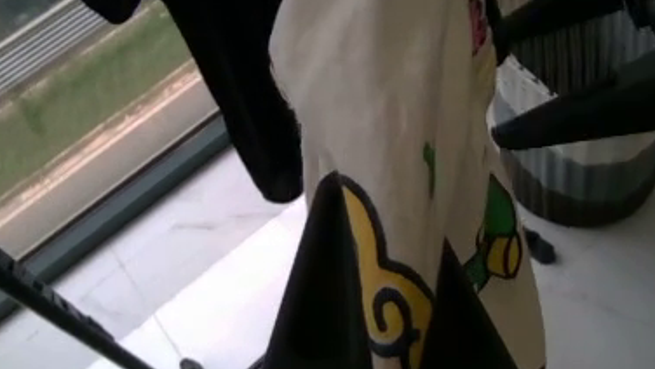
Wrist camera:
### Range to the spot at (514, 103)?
Roughly 1023 millimetres from the viewpoint.

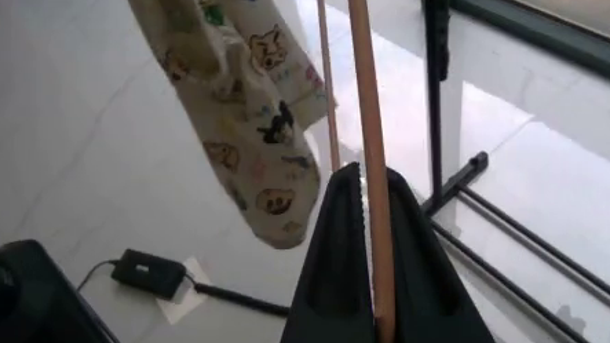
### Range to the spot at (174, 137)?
Roughly 1680 millimetres from the viewpoint.

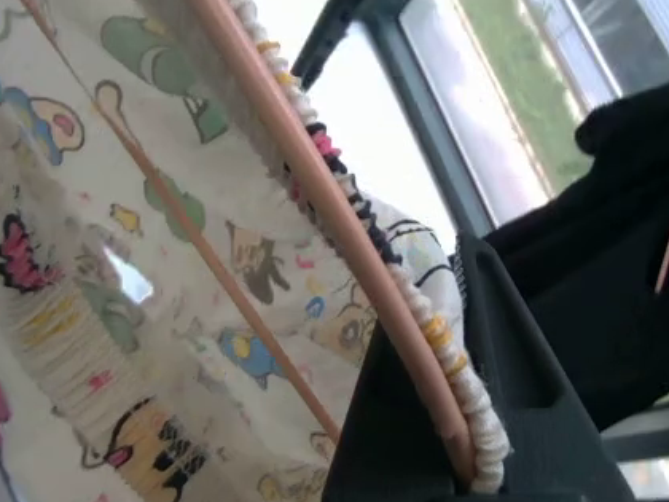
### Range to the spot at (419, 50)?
Roughly 1680 millimetres from the viewpoint.

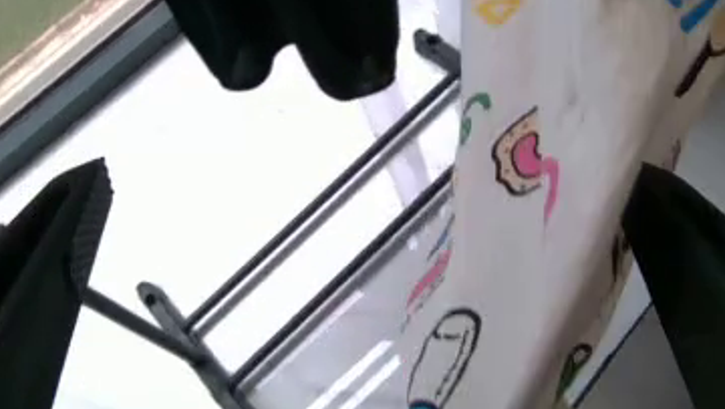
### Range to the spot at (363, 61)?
Roughly 861 millimetres from the viewpoint.

